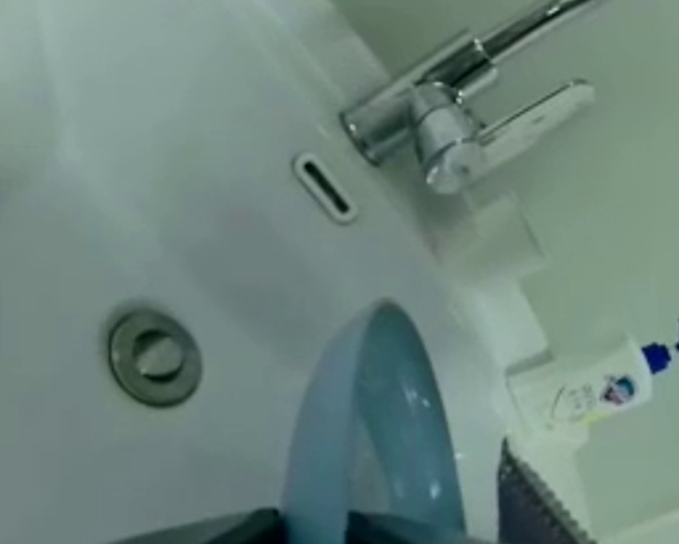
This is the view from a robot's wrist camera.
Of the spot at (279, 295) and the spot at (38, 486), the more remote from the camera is the spot at (279, 295).
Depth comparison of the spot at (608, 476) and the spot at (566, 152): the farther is the spot at (608, 476).
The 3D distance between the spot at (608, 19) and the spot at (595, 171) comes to 0.179 m.
